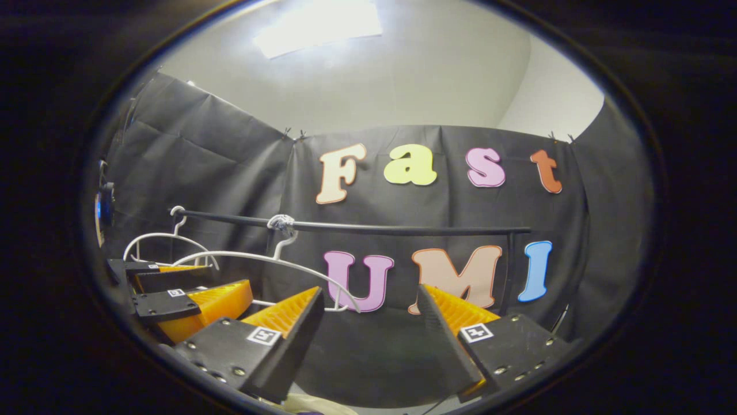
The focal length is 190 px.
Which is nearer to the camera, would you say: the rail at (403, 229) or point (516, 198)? The rail at (403, 229)
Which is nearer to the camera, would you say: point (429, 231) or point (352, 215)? Point (429, 231)
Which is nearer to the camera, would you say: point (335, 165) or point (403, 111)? Point (335, 165)
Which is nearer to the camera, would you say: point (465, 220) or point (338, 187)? Point (465, 220)
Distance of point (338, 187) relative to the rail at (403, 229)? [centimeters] 62.3 cm
